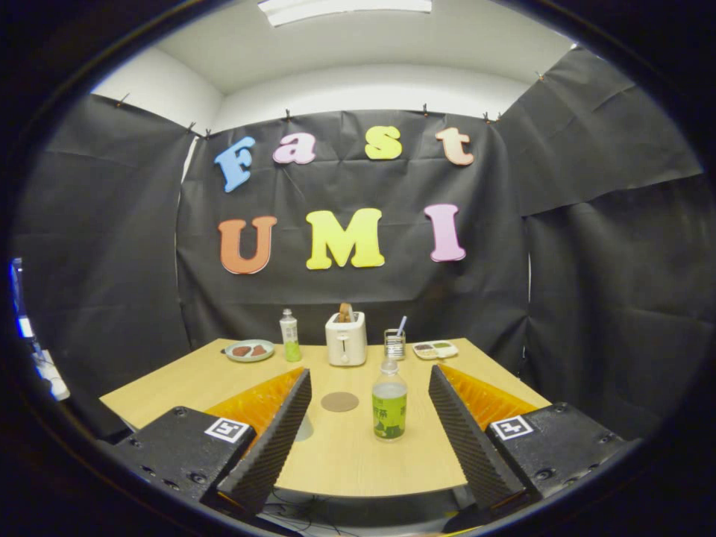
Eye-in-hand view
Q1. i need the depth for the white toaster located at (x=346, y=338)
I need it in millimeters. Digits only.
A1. 727

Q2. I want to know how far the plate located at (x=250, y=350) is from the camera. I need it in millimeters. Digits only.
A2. 822

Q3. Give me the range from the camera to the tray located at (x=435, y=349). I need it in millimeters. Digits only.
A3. 776

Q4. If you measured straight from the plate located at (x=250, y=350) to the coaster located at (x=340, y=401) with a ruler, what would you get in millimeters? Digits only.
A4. 491

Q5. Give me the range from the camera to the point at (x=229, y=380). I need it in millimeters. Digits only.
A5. 573

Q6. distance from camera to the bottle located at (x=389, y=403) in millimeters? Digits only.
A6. 332

